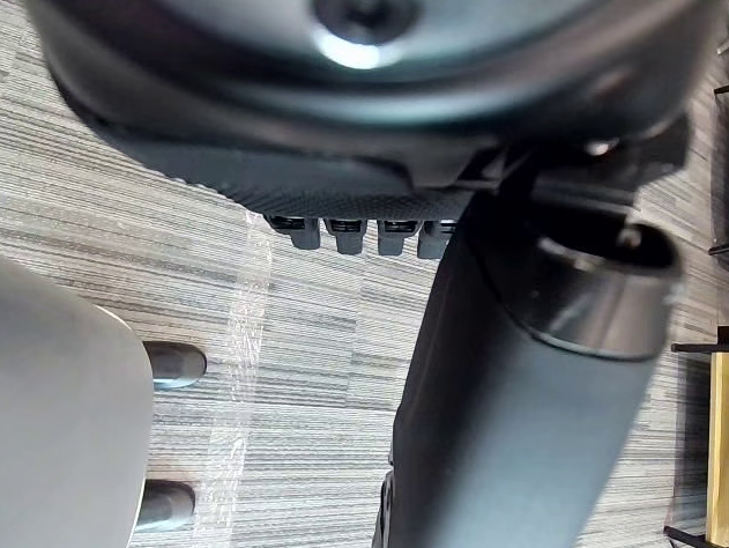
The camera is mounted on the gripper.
### Depth check: is pixel (448, 176) in front of pixel (711, 479) from the camera's point of view? (Y/N)
Y.

### distance from camera to pixel (291, 215)?
7.6 centimetres.

### please estimate depth for pixel (672, 429)
95.7 centimetres.

